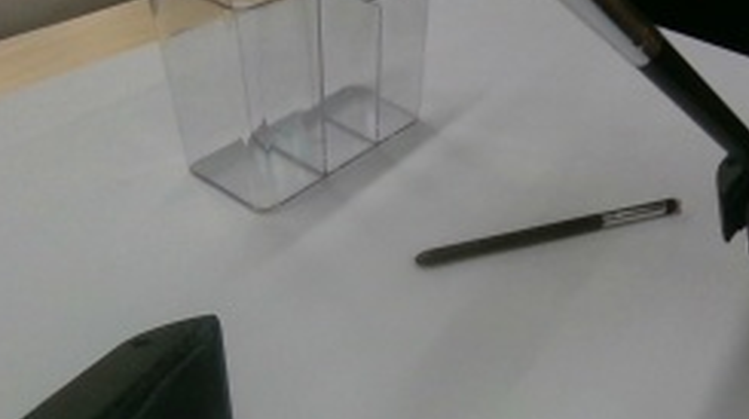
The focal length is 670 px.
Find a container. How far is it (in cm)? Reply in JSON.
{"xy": [282, 68], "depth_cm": 28.4}
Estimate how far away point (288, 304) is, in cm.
28.4
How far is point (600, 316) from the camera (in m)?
0.301
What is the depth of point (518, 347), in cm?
28.2
